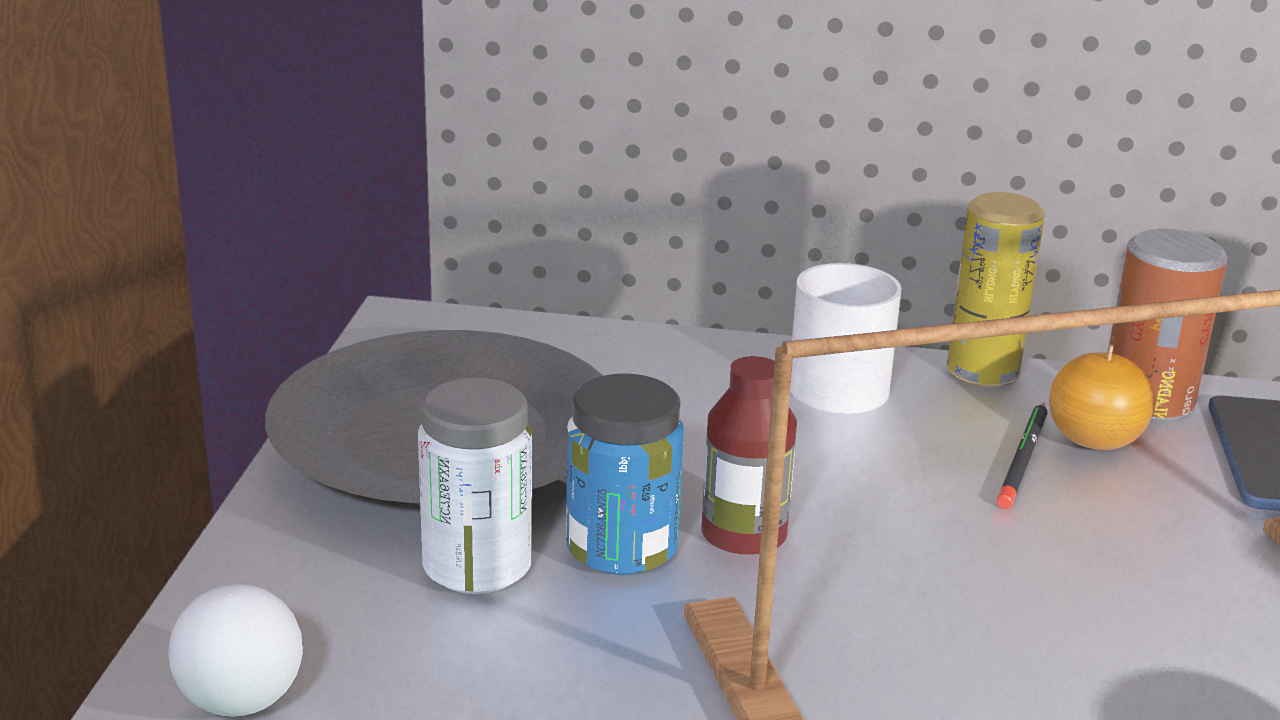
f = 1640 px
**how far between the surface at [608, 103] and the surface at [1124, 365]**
From the surface at [608, 103] to the surface at [1124, 365] it is 53.5 centimetres.

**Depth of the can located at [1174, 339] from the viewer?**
Seen from the camera, the can located at [1174, 339] lies at a depth of 111.7 centimetres.

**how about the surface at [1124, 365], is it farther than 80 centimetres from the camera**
Yep.

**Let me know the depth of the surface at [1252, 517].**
From the viewpoint of this photo, the surface at [1252, 517] is 104.3 centimetres away.

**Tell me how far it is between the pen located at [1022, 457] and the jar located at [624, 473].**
The straight-line distance between the pen located at [1022, 457] and the jar located at [624, 473] is 30.4 centimetres.

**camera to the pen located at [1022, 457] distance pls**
The pen located at [1022, 457] is at a depth of 108.1 centimetres.

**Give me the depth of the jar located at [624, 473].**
The camera is separated from the jar located at [624, 473] by 92.6 centimetres.

